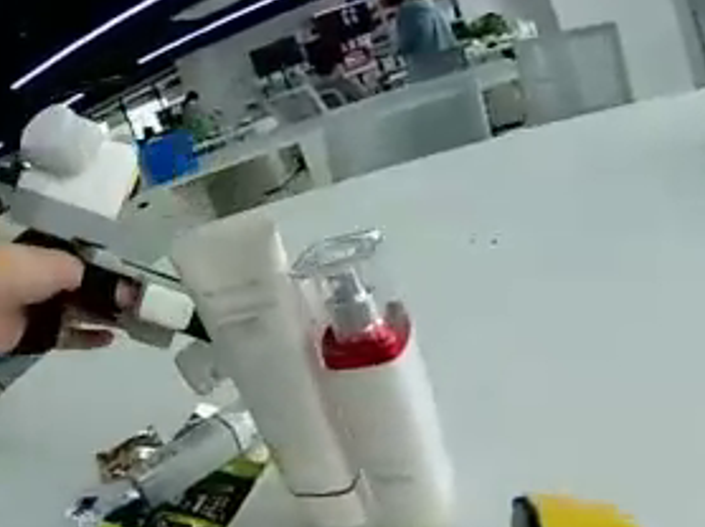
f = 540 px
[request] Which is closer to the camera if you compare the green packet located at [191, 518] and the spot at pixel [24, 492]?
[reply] That's the green packet located at [191, 518].
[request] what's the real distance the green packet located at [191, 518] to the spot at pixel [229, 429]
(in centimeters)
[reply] Somewhere around 7.3 centimeters.
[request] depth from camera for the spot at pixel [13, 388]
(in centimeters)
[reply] About 66.6 centimeters.
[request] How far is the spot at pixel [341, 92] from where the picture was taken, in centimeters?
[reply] 390.3 centimeters or so.
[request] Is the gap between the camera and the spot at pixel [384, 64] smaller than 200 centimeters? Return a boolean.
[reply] False
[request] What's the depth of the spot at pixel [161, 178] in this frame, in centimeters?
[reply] 290.4 centimeters or so.
